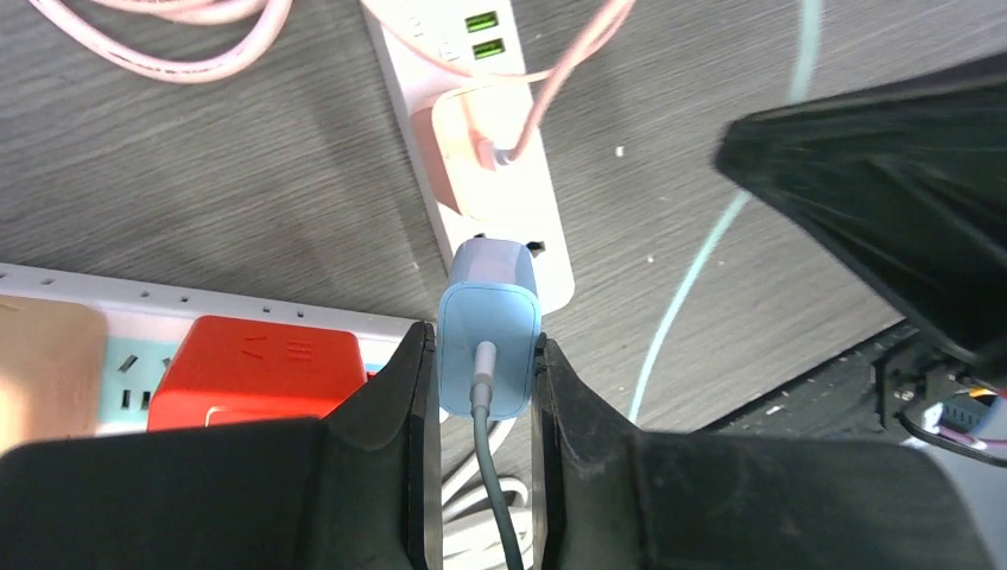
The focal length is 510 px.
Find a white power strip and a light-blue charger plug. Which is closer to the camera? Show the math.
White power strip: pixel (417, 80), depth ≈ 18.6 cm
Light-blue charger plug: pixel (491, 309), depth ≈ 13.4 cm
Comparison: 13.4 < 18.6
Closer: light-blue charger plug
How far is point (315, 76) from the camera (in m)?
0.201
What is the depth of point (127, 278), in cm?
20.0
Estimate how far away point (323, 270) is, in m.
0.224
